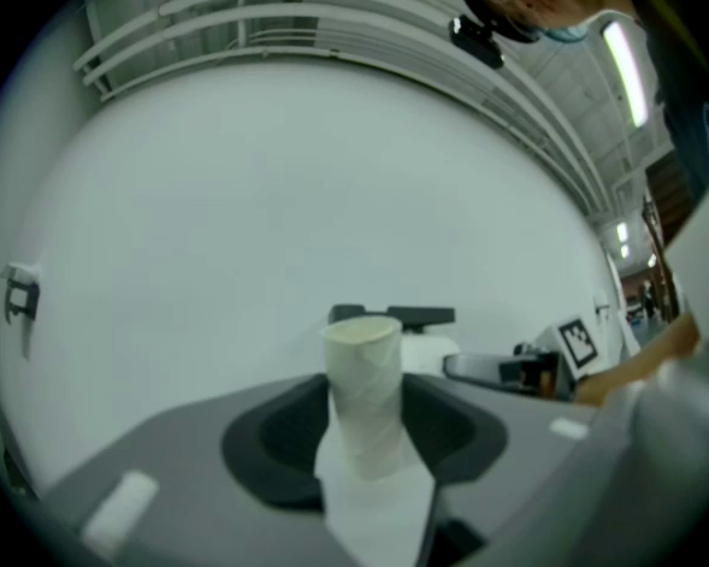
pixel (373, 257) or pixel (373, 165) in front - Pixel (373, 257).
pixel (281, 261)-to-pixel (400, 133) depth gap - 21.7 centimetres.
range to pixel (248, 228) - 29.5 centimetres.
